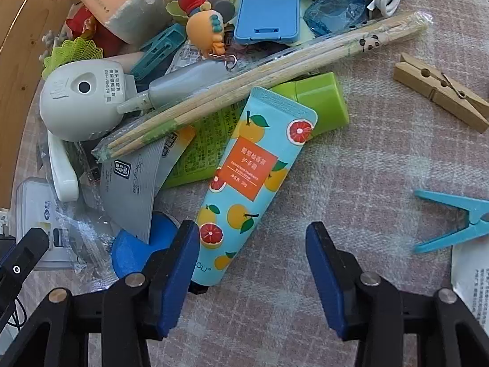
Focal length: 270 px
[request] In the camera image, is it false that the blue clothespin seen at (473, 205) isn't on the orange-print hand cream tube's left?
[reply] no
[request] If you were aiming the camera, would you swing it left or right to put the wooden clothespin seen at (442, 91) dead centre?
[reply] right
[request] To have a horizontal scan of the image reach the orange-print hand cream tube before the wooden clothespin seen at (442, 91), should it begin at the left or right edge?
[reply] left
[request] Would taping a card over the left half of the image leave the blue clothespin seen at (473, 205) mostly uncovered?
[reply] yes
